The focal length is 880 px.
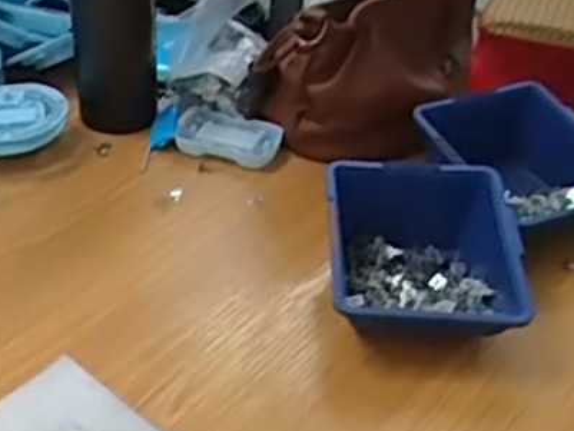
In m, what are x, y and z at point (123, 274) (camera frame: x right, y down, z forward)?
(-0.121, 0.044, 0.645)

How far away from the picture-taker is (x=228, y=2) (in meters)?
0.778

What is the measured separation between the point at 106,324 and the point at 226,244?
0.396 ft

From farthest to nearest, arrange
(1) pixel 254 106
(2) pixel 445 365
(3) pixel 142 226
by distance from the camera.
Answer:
(1) pixel 254 106
(3) pixel 142 226
(2) pixel 445 365

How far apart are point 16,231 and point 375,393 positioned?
0.296 metres

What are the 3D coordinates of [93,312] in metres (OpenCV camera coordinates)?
(-0.135, 0.068, 0.606)

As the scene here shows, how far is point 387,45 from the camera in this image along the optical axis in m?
0.726

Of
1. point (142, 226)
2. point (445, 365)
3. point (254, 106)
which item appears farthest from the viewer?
point (254, 106)

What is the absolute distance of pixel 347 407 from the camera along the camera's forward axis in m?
0.559

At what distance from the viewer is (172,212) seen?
701 mm

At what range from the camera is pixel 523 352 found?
605 mm

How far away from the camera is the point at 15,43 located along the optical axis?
2.678 feet

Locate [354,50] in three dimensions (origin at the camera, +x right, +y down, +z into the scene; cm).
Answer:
(5.0, -12.7, 70.3)

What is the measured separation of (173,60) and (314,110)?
14.1cm

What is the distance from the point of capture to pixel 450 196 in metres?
0.651

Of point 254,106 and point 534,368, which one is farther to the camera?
point 254,106

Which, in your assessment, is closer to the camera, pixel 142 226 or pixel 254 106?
pixel 142 226

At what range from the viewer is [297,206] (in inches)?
27.74

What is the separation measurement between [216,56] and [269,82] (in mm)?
75

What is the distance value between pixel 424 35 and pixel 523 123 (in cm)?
10.8

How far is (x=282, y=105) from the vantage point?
75.2 centimetres

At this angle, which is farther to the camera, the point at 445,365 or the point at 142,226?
the point at 142,226

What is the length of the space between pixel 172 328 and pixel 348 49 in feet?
0.841
